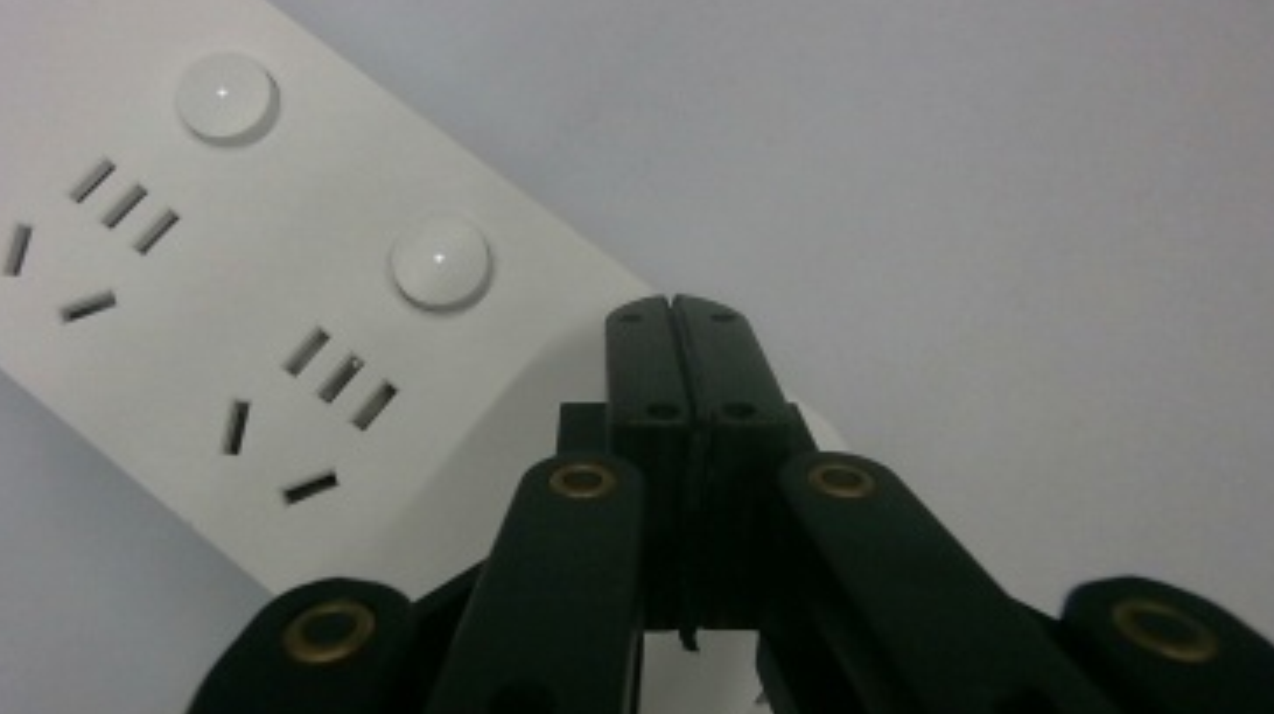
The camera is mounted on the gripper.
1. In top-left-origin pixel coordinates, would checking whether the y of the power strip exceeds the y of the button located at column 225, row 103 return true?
Yes.
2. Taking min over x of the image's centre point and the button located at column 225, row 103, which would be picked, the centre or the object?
The object.
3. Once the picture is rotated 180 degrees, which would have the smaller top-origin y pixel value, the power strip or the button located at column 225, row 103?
The power strip.
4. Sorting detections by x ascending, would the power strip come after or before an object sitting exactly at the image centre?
Before.
